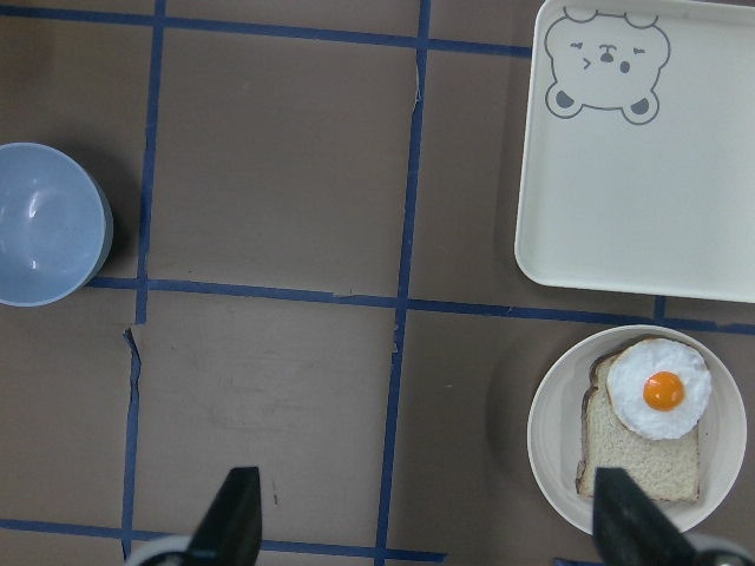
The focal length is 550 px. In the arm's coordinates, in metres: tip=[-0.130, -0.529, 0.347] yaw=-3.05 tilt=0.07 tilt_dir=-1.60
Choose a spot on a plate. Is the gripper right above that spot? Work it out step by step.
Plate: at (555, 425)
Going straight down, the gripper lands at: (391, 333)
Error right in the image: about 0.150 m
Error up in the image: about -0.085 m
Image right, in the arm's axes = (cos(yaw), sin(yaw)) = (cos(-3.05), sin(-3.05)) = (-0.996, -0.091)
Image up, in the arm's axes = (-sin(yaw), cos(yaw)) = (0.091, -0.996)
Move = error right * image right + error up * image up = 0.150 * (-0.996, -0.091) + (-0.085) * (0.091, -0.996) = (-0.157, 0.071) m
New position = tip + move = (-0.130, -0.529) + (-0.157, 0.071) = (-0.287, -0.458) m
Distance to move = sqrt((-0.157)^2 + 0.071^2) = 0.172 m
Lined up (within 0.02 m)? 0.172 >= 0.02, so no
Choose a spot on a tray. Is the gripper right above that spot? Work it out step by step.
Tray: at (638, 189)
Going straight down, the gripper lands at: (391, 333)
Error right in the image: about 0.229 m
Error up in the image: about 0.132 m
Image right, in the arm's axes = (cos(yaw), sin(yaw)) = (cos(-3.05), sin(-3.05)) = (-0.996, -0.091)
Image up, in the arm's axes = (-sin(yaw), cos(yaw)) = (0.091, -0.996)
Move = error right * image right + error up * image up = 0.229 * (-0.996, -0.091) + 0.132 * (0.091, -0.996) = (-0.216, -0.152) m
New position = tip + move = (-0.130, -0.529) + (-0.216, -0.152) = (-0.346, -0.681) m
Distance to move = sqrt((-0.216)^2 + (-0.152)^2) = 0.264 m
Lined up (within 0.02 m)? 0.264 >= 0.02, so no
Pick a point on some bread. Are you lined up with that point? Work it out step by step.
Bread: at (664, 466)
Going straight down, the gripper lands at: (391, 333)
Error right in the image: about 0.245 m
Error up in the image: about -0.121 m
Image right, in the arm's axes = (cos(yaw), sin(yaw)) = (cos(-3.05), sin(-3.05)) = (-0.996, -0.091)
Image up, in the arm's axes = (-sin(yaw), cos(yaw)) = (0.091, -0.996)
Move = error right * image right + error up * image up = 0.245 * (-0.996, -0.091) + (-0.121) * (0.091, -0.996) = (-0.255, 0.098) m
New position = tip + move = (-0.130, -0.529) + (-0.255, 0.098) = (-0.385, -0.431) m
Distance to move = sqrt((-0.255)^2 + 0.098^2) = 0.273 m
Lined up (within 0.02 m)? 0.273 >= 0.02, so no
